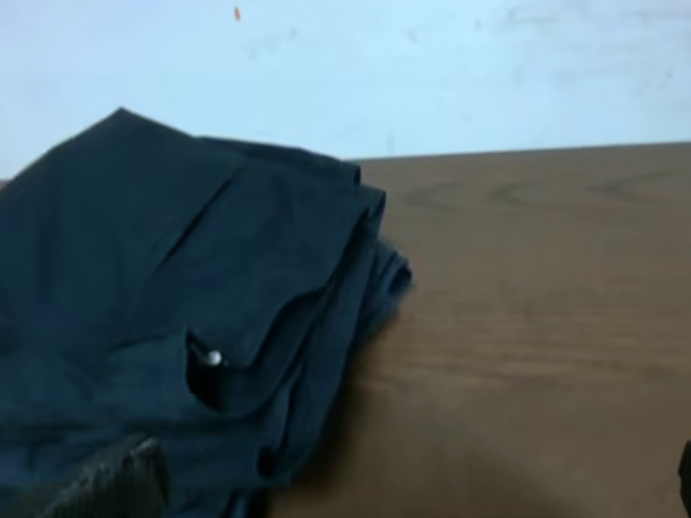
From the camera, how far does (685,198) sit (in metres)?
0.480

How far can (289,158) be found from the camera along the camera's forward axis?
1.383 ft

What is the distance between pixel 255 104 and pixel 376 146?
0.138m

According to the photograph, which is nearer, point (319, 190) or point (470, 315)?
point (319, 190)

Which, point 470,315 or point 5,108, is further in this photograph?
point 5,108

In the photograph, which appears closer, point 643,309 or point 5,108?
point 643,309

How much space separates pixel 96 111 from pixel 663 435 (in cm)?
62.8

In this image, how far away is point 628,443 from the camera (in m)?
0.290

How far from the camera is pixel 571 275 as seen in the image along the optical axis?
0.417m

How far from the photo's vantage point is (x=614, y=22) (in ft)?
1.676

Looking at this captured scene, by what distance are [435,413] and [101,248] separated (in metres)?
0.226

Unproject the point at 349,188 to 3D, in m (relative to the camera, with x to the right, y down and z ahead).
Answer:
(0.004, -0.051, 0.399)

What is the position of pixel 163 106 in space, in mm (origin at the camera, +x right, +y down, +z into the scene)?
(-194, -165, 625)

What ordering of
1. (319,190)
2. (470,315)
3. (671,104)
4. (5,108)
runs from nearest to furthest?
(319,190) < (470,315) < (671,104) < (5,108)

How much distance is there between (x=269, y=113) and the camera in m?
0.616

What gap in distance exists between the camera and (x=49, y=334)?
1.039 feet

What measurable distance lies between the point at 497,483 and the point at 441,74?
0.423 metres

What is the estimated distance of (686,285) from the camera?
1.264 ft

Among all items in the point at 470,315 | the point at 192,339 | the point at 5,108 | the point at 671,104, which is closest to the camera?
the point at 192,339

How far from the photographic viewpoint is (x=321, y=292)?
311 mm

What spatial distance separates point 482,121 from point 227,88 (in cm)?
27.7

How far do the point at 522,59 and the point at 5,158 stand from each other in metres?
0.591

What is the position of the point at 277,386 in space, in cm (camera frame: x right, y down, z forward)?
(-3.1, 6.0, 26.4)
